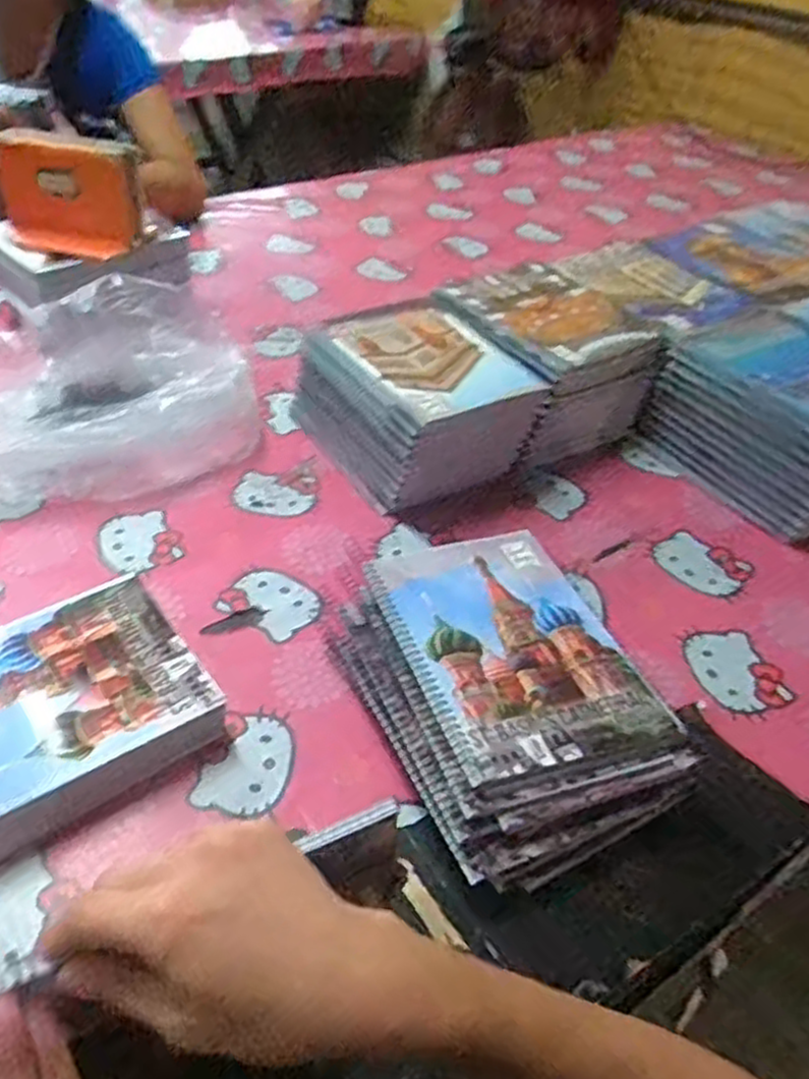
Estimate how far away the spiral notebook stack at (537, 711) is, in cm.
56.4
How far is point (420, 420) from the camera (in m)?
0.733
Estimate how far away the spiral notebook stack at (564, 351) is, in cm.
84.9
